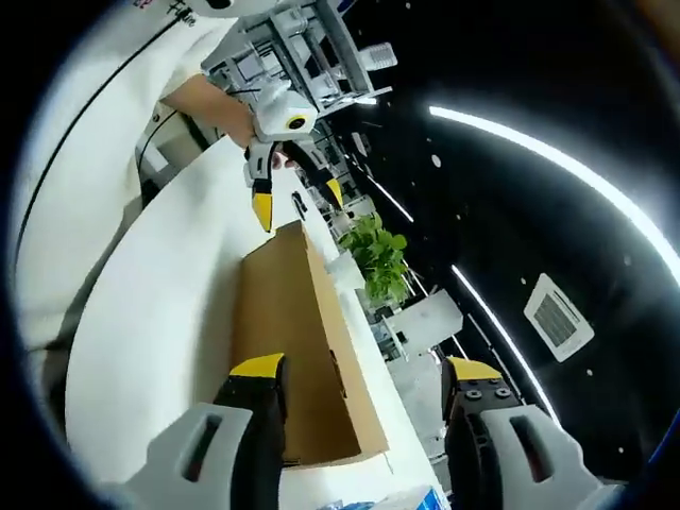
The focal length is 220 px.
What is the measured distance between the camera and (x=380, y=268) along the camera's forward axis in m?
0.822

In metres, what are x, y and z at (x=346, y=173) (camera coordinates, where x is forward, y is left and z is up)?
(4.927, 0.247, 1.978)

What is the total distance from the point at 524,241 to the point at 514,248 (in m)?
0.228

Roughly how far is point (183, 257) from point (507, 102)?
2.525m

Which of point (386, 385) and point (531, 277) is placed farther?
point (531, 277)

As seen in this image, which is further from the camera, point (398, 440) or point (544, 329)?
point (544, 329)

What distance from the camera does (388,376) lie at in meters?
0.976

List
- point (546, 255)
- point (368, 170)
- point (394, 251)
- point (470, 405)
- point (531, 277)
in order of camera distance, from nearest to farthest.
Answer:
1. point (470, 405)
2. point (394, 251)
3. point (546, 255)
4. point (531, 277)
5. point (368, 170)

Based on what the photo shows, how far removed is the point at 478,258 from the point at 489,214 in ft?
3.131

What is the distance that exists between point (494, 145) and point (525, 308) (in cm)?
210.1

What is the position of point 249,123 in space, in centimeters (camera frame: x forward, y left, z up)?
(24.7, 15.4, 19.2)

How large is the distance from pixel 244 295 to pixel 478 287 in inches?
164.83

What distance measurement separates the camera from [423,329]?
503.0 cm

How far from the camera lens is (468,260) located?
3.703 meters

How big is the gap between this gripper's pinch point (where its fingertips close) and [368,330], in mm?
1080

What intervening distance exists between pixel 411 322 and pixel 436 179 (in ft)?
10.919

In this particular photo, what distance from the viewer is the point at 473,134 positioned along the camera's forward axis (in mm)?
2125

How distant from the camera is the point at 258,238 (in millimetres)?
419

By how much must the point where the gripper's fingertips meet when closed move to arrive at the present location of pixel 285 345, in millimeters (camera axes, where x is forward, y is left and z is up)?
(50, 74, -20)

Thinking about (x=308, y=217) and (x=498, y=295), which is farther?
(x=498, y=295)

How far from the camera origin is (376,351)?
3.557 ft

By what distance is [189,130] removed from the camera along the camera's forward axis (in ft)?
4.200

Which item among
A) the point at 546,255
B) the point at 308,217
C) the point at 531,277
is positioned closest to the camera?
the point at 308,217

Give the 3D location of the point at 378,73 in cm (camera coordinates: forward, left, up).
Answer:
(275.2, -35.0, 306.7)

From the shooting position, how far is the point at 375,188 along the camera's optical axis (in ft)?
16.191

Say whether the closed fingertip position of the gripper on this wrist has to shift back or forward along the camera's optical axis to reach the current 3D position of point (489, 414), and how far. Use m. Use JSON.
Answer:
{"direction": "back", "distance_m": 0.073}

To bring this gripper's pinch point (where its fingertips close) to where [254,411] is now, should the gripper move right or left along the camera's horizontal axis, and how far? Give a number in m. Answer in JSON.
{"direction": "left", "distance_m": 0.046}
